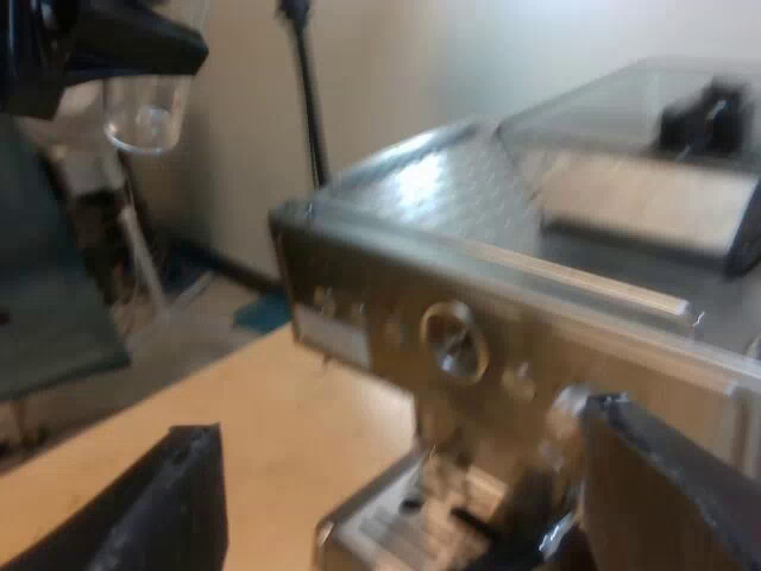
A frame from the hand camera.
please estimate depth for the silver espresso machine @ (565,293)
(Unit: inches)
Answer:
I'd say 12.4in.
